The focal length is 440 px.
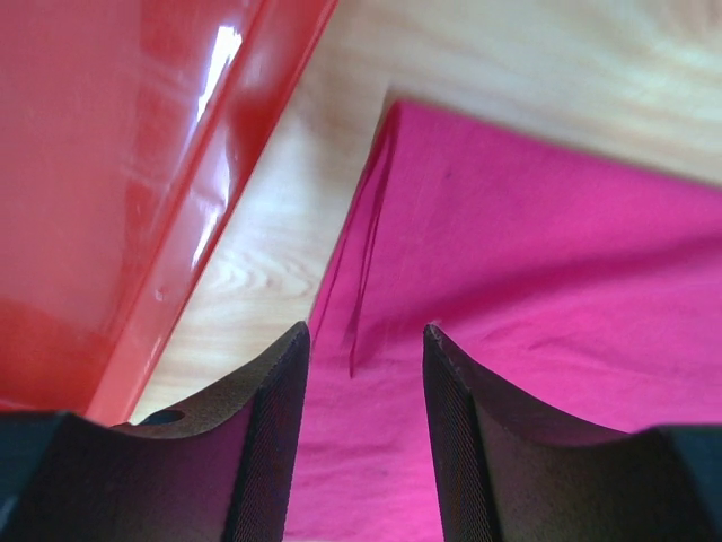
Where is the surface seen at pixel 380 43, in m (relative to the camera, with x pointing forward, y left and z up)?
(0.165, -0.004, 0.087)

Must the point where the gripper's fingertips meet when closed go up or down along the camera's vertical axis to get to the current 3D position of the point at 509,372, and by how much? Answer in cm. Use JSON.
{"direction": "down", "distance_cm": 3.7}

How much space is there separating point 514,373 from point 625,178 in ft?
0.40

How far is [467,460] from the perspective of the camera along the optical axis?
0.266 feet

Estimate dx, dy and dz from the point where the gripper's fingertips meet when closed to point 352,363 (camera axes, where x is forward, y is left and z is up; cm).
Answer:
(9.5, 0.8, -2.9)

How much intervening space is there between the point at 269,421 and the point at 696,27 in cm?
20.9

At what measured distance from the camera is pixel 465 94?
0.18 m

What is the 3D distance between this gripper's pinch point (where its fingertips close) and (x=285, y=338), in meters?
0.03

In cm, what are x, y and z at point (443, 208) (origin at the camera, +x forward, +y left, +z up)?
(19.8, -3.4, 3.0)

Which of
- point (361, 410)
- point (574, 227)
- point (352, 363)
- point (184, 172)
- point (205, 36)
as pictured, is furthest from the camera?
point (361, 410)

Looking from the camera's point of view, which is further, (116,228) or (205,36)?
(116,228)

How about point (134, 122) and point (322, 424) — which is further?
point (322, 424)

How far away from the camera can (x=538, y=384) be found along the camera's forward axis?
264mm

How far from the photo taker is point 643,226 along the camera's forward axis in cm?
21.1

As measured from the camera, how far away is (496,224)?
204mm

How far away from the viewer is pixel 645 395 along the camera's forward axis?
0.899ft

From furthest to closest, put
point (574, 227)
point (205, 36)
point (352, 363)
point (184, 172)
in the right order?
point (352, 363), point (574, 227), point (184, 172), point (205, 36)

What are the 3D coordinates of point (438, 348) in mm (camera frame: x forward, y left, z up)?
(120, -19, -20)

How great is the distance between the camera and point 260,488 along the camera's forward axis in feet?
0.26

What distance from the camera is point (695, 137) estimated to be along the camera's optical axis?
19.1 cm

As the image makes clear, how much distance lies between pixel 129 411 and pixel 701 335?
293mm

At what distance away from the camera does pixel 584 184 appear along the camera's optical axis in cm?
19.7

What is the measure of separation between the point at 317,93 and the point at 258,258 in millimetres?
80

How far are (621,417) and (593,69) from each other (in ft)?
0.72

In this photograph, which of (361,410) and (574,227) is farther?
(361,410)

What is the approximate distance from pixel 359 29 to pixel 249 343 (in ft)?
0.52

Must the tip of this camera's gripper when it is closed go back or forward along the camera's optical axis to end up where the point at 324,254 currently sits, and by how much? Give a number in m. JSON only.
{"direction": "forward", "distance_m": 0.061}
